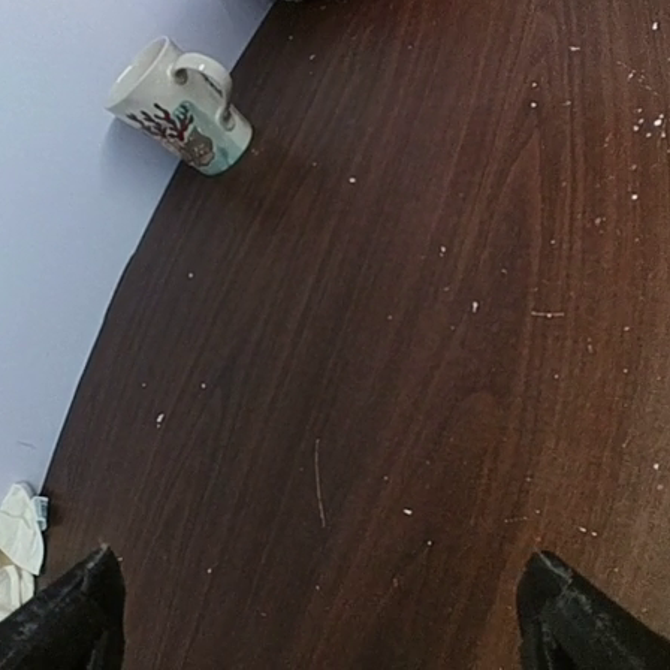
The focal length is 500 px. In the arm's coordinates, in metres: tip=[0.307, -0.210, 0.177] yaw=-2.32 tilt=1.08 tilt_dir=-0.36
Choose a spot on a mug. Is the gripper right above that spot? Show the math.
Mug: pixel (174, 93)
Going straight down, the gripper lands at: (518, 577)
Gap right in the picture ≈ -0.195 m
Gap up in the picture ≈ 0.393 m
Picture right, in the arm's axes = (cos(yaw), sin(yaw)) = (cos(-2.32), sin(-2.32)) = (-0.681, -0.732)
Picture up, in the arm's axes = (-sin(yaw), cos(yaw)) = (0.732, -0.681)
Move = gap right * picture right + gap up * picture up = -0.195 * (-0.681, -0.732) + 0.393 * (0.732, -0.681) = (0.420, -0.125) m
Goal = tip + move = (0.307, -0.210) + (0.420, -0.125) = (0.727, -0.335) m
Length of the move = sqrt(0.420^2 + (-0.125)^2) = 0.438 m
Lined up (within 0.02 m)? 0.438 >= 0.02, so no
